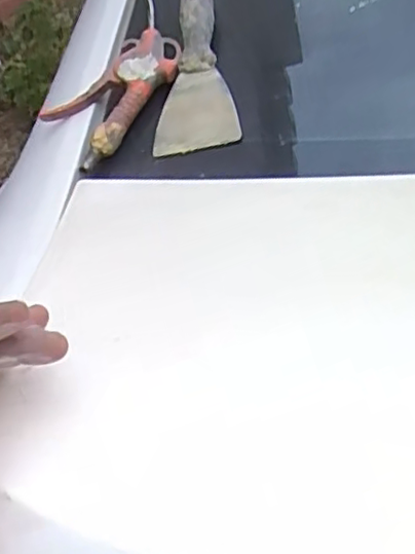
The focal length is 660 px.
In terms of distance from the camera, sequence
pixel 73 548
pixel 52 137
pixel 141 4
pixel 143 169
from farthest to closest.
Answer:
pixel 141 4
pixel 52 137
pixel 143 169
pixel 73 548

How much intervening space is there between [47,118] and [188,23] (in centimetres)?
15.6

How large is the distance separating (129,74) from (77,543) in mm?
445

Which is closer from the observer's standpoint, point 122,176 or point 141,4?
point 122,176

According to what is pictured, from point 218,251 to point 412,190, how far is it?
0.451 ft

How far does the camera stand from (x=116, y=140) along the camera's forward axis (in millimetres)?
564

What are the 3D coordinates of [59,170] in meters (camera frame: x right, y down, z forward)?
(-0.143, -0.103, 0.632)

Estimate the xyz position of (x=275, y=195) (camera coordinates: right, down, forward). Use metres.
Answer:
(0.048, -0.057, 0.467)

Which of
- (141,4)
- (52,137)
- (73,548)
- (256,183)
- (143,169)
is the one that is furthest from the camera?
(141,4)

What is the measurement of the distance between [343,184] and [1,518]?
1.016ft

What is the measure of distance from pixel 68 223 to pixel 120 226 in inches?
1.89

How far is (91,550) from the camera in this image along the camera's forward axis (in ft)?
0.810

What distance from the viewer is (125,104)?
1.881ft

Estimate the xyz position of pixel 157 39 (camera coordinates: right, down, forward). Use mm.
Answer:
(-47, -223, 621)

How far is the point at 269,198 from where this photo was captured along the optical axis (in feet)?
1.527

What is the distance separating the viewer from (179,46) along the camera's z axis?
0.608 meters

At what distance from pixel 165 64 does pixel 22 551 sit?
451 mm

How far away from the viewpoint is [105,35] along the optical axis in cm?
72.1

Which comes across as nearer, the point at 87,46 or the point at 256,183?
the point at 256,183

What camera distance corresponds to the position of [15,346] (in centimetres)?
30.0

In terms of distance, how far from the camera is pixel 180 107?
579 millimetres

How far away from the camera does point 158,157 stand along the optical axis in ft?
1.814

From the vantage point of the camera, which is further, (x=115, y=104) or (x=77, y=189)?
(x=115, y=104)
